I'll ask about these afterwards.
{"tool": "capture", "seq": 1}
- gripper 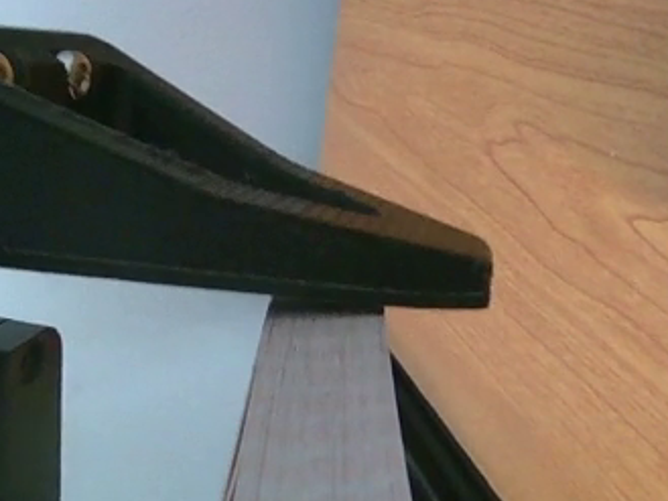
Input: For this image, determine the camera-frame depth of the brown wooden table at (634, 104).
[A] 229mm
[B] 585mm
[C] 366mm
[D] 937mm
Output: A
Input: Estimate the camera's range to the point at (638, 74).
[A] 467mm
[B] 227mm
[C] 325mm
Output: B
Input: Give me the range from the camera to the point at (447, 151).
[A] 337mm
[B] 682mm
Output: A
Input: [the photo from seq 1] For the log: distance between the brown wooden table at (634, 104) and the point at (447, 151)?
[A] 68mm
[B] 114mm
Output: B
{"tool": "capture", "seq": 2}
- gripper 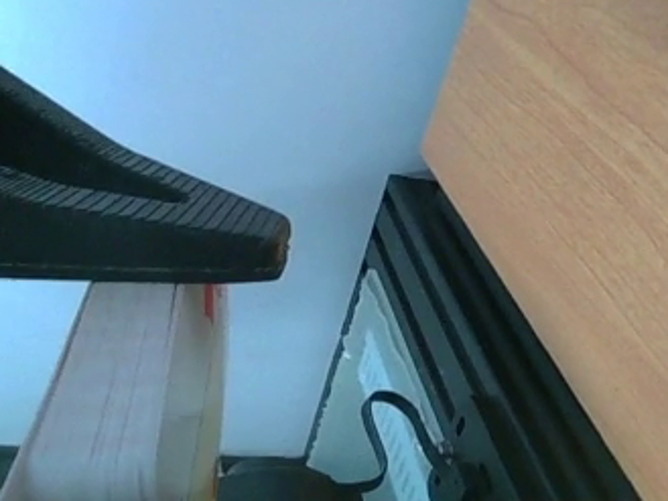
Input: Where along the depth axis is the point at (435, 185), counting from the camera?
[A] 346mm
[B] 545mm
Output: B
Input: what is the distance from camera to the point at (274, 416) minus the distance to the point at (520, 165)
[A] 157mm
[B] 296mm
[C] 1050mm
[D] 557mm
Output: B
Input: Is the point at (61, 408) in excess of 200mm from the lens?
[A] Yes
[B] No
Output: B
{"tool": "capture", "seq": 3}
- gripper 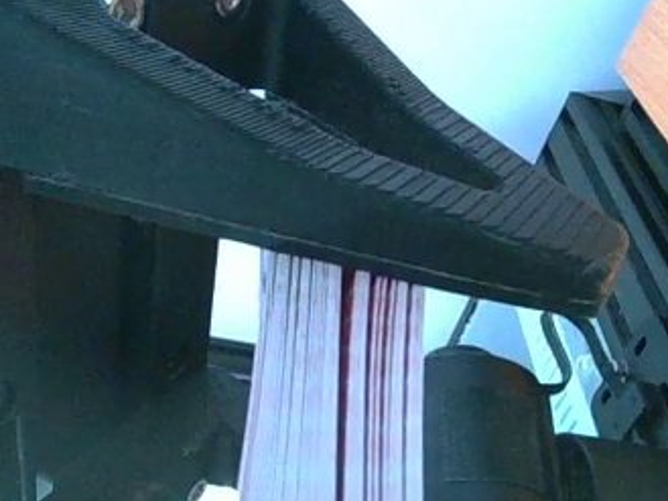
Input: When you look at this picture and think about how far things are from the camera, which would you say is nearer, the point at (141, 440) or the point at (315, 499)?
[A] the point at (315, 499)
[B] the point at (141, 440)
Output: A
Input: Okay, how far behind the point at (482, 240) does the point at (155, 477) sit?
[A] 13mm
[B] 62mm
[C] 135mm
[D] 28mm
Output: B
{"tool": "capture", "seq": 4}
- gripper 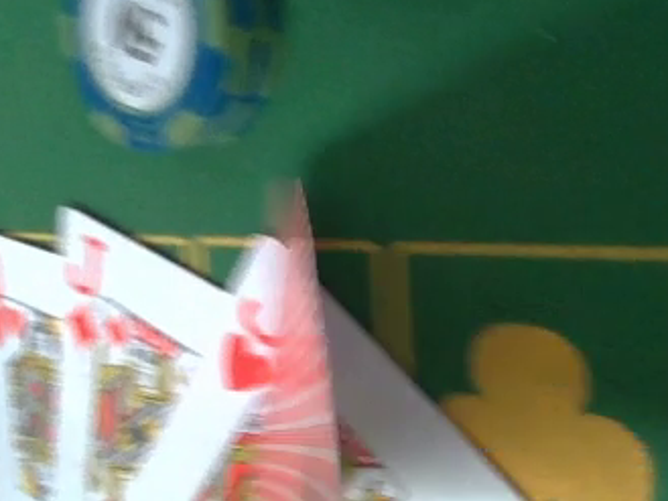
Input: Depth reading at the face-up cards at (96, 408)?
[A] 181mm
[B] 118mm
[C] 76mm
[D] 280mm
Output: A
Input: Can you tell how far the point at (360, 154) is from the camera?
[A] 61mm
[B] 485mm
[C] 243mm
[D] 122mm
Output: D
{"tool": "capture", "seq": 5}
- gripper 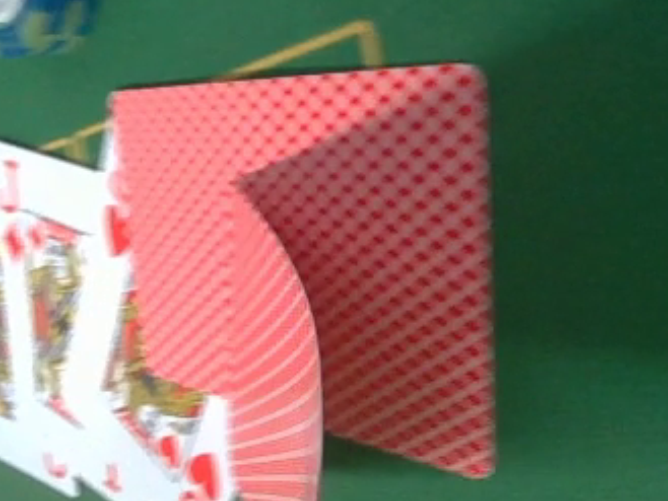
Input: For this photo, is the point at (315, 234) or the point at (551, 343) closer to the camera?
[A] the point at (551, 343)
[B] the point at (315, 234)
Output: A
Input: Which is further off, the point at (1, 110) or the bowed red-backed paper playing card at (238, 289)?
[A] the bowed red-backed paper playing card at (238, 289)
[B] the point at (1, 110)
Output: B
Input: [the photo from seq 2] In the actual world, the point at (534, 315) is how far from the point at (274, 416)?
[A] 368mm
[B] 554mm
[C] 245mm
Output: A
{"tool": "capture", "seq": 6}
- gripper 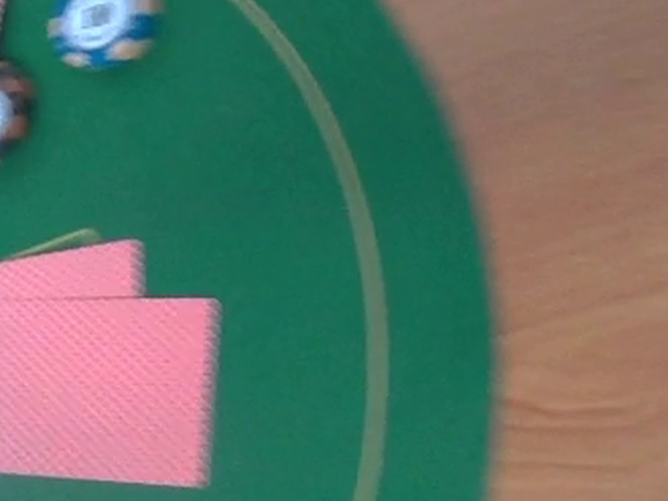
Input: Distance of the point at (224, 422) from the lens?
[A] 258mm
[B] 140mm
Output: A
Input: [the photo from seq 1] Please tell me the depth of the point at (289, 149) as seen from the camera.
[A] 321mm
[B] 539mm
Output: B
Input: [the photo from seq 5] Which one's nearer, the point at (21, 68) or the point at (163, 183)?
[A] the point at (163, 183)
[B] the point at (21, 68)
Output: A
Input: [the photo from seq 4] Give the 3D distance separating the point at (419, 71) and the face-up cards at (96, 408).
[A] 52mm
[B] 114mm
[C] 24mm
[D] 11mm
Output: B
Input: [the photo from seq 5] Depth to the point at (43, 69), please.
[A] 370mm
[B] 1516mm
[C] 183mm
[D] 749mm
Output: C
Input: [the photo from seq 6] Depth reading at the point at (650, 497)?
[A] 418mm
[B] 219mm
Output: B
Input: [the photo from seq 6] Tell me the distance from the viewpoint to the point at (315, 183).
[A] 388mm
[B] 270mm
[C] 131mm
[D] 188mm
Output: B
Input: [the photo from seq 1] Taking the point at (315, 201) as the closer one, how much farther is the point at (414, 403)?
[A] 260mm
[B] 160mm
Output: A
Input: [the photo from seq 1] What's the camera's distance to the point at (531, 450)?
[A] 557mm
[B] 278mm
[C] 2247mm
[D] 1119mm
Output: B
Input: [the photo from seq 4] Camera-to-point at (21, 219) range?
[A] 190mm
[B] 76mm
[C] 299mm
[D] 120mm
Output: A
